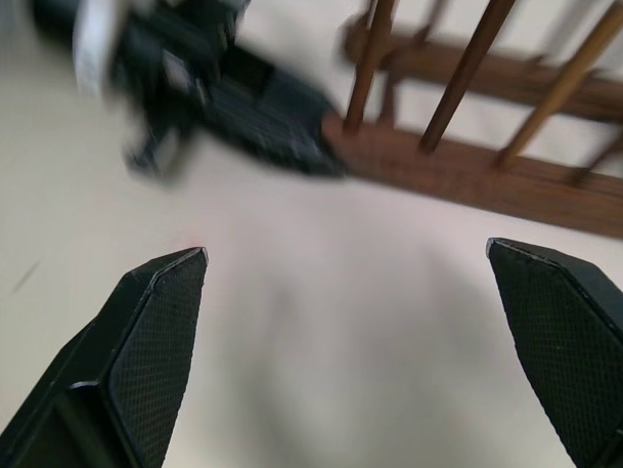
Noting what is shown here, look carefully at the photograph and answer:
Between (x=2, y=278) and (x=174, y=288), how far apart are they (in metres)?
0.110

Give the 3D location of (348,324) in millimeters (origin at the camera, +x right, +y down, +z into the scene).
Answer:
(14, 34, 154)

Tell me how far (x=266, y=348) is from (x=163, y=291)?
7.5cm

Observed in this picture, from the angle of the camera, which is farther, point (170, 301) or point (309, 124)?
point (309, 124)

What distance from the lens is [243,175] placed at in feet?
0.633

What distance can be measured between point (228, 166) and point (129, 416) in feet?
0.483

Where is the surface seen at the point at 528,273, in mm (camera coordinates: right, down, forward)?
(46, 9, 86)

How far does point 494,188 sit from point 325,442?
132 mm

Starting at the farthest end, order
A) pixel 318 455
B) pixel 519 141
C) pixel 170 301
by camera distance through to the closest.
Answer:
1. pixel 519 141
2. pixel 318 455
3. pixel 170 301

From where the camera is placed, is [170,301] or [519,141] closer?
[170,301]

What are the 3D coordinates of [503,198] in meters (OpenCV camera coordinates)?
(0.090, -0.017, 0.190)

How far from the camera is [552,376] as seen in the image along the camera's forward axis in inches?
2.99

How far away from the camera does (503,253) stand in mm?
97

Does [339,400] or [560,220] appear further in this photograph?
[560,220]

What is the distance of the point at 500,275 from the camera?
98mm

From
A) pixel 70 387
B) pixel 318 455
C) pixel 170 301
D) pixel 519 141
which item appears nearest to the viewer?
pixel 70 387

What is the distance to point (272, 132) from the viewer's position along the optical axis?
18.0cm

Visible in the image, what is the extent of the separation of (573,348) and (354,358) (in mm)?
86

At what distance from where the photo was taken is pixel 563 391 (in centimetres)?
7.3

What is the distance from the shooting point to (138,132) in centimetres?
19.7

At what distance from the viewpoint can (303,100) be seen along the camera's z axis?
0.636 ft

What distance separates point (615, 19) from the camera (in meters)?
0.134

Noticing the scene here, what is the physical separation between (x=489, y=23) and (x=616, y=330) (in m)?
0.125
